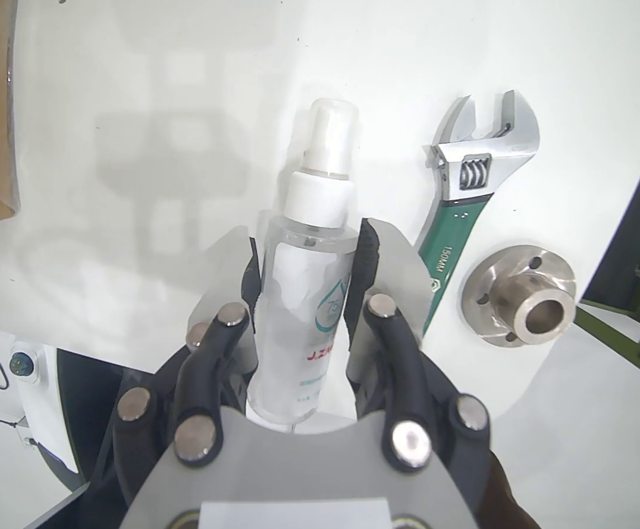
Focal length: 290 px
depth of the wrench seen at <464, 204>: 0.13 m.
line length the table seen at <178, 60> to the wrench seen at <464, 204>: 0.15 m.
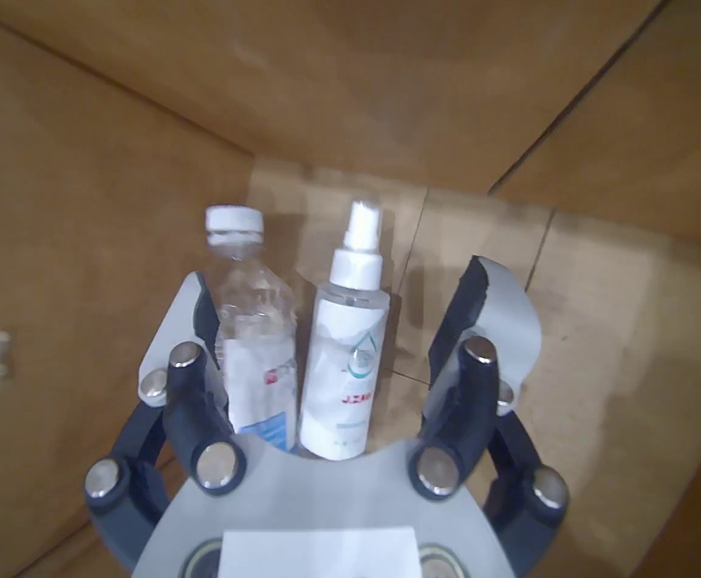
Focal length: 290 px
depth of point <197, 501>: 0.05 m.
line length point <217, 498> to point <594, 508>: 0.21 m.
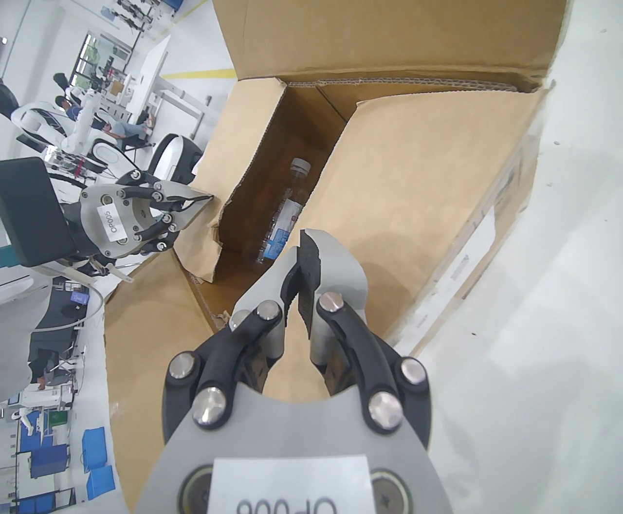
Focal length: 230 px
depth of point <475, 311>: 0.22 m.
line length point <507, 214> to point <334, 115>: 0.17 m.
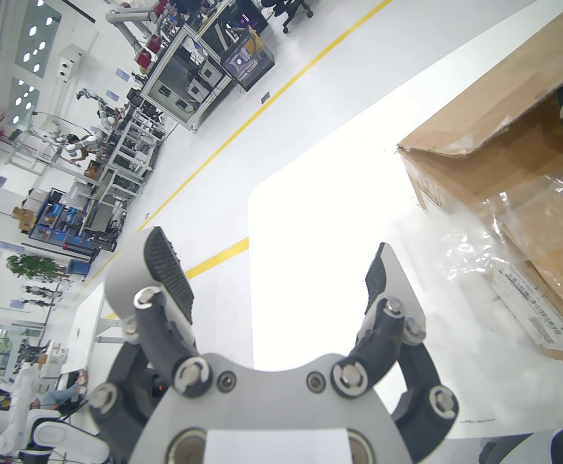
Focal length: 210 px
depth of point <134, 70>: 4.75 m.
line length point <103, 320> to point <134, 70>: 6.06 m.
